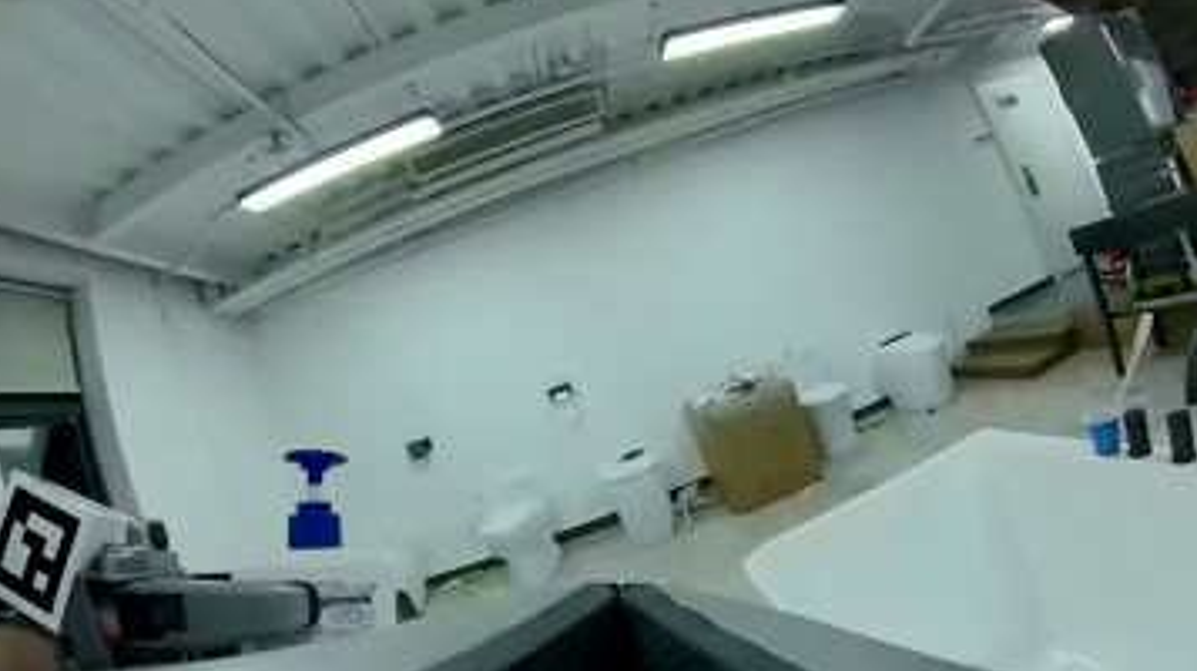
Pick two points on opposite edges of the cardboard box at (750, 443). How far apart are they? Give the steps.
True span ≈ 64.1 cm
Edge pixels: (706, 461), (806, 421)
Apparent span = √((806 − 706)² + (461 − 421)²) = 108 px
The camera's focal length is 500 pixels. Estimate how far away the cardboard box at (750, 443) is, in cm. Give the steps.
Distance = focal length × true span / apparent span = 500 × 64.1 / 108 = 296.8 cm
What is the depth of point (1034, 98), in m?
3.871
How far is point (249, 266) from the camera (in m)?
3.666
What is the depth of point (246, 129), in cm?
211.0
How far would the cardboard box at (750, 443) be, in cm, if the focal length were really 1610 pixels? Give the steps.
Distance = focal length × true span / apparent span = 1610 × 64.1 / 108 = 955.6 cm
